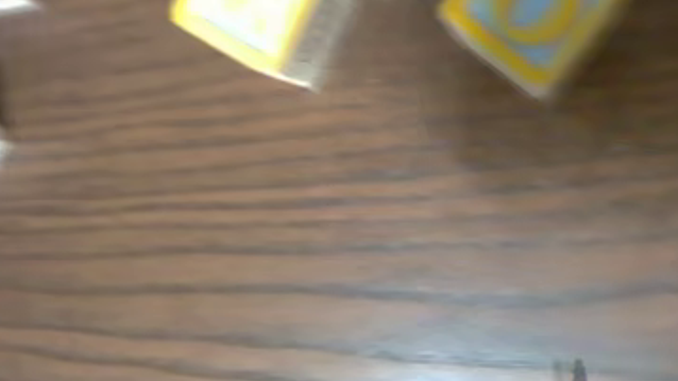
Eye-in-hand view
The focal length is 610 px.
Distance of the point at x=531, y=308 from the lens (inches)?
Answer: 6 in
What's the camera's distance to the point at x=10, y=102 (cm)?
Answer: 22 cm
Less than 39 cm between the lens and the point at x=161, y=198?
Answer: Yep
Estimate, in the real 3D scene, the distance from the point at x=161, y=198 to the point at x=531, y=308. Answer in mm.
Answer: 118 mm
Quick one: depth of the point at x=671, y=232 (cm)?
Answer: 15 cm
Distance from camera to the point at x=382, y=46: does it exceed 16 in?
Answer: Nope
